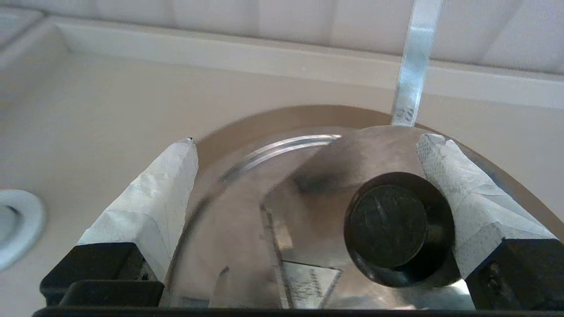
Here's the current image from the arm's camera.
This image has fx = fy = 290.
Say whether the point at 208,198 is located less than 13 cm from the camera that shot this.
no
